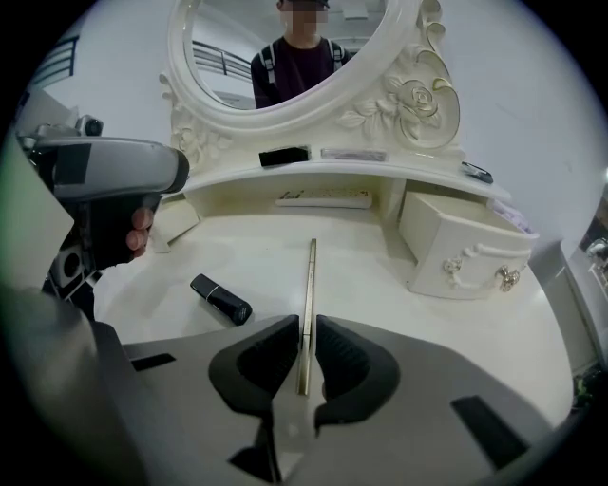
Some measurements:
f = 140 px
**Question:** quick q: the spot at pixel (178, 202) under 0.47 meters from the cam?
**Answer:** yes

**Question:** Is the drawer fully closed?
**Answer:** No, the drawer on the right is pulled open.

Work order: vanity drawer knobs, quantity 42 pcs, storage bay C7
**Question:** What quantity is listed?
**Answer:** 42 pcs

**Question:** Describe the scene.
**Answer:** A gripper reaches over a white vanity table with an ornate carved mirror, holding or closing around a thin gold stick. A black tube lies on the tabletop, small items rest on the shelf, and a drawer on the right is open. A person wearing a backpack is reflected in the mirror, and a hand holds a grey device on the left.

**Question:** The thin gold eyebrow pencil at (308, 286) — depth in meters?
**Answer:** 0.139 meters

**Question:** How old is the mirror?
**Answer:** Can't tell from the photo.

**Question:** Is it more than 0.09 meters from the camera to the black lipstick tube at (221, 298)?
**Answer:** yes

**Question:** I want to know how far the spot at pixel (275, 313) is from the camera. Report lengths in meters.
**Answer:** 0.120 meters

